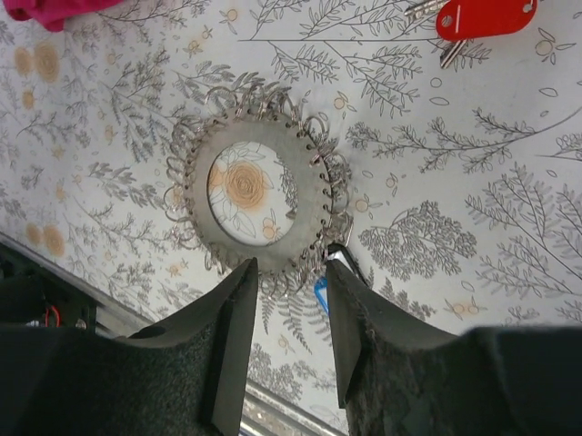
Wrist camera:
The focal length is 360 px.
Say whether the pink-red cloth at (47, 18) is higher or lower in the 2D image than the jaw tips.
Higher.

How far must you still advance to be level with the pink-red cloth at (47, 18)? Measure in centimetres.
25.4 cm.

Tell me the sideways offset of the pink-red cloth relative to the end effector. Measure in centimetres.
Left 21.7 cm.

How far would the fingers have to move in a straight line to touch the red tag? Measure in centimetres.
16.8 cm.

